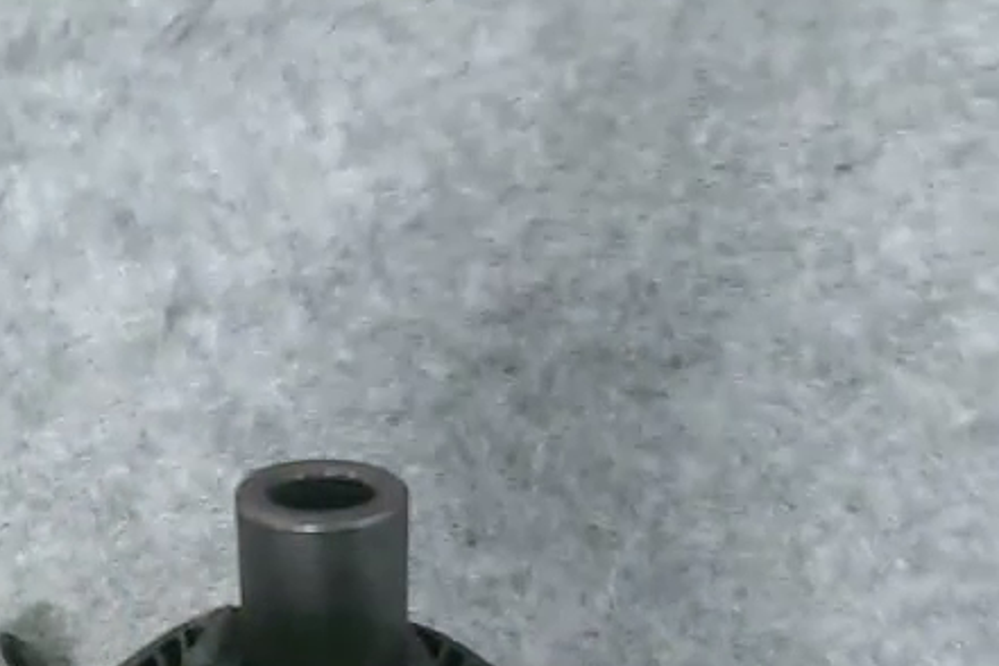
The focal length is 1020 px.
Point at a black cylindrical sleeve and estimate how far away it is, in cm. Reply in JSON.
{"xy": [320, 581], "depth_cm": 11.0}
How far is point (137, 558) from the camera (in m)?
0.219
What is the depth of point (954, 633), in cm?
20.3
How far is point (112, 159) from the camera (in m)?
0.235
